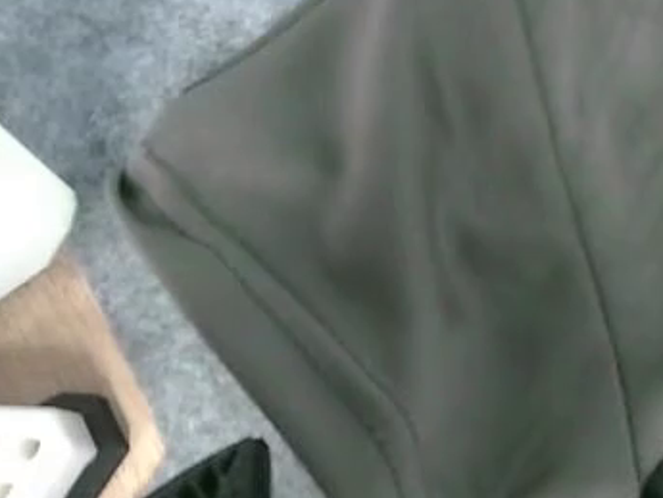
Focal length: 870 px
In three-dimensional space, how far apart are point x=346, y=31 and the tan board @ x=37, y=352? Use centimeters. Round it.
10 centimeters
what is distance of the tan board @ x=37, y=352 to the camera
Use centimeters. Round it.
20 centimeters
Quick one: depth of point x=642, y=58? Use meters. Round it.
0.20 meters
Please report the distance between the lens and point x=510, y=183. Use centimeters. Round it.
20 centimeters
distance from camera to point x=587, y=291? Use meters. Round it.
0.19 meters
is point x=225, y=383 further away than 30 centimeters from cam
No
